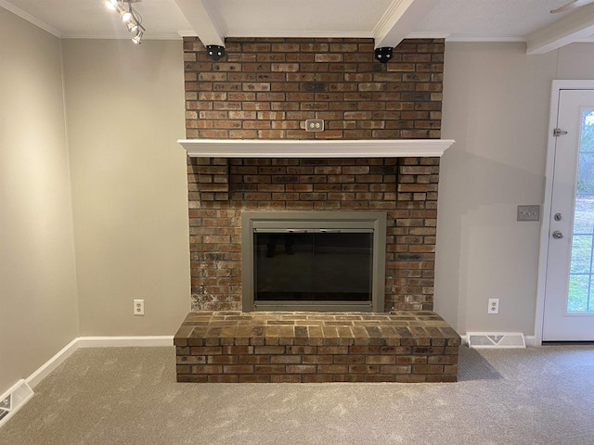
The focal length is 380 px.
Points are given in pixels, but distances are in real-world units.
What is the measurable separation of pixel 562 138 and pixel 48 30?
356 cm

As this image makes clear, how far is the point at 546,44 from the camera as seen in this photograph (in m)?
2.48

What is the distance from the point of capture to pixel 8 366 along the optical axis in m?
2.16

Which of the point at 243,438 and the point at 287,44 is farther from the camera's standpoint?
the point at 287,44

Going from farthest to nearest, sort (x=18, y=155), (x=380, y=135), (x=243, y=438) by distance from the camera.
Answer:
(x=380, y=135)
(x=18, y=155)
(x=243, y=438)

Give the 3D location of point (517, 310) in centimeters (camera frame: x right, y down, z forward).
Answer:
(166, 66, 290)

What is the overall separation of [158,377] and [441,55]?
2.82 m

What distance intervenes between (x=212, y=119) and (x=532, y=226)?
243 centimetres

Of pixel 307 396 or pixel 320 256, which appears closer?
pixel 307 396

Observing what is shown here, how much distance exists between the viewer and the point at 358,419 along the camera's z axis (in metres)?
2.04

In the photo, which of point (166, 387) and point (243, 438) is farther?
point (166, 387)

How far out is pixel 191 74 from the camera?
257 cm

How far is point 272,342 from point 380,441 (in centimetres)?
82

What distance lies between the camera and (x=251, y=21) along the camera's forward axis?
2.35m

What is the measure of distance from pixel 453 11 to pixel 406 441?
2.33 metres

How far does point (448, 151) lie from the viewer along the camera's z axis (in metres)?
2.76

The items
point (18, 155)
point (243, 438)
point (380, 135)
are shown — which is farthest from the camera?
point (380, 135)

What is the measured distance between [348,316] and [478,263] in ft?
3.47

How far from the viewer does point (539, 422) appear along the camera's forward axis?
202 cm

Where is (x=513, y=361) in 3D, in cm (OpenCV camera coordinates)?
(151, 97, 268)

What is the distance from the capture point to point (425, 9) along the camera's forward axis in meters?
1.93

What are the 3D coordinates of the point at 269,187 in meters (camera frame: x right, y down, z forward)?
(-0.19, -0.25, 2.73)

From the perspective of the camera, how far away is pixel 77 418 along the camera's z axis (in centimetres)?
204
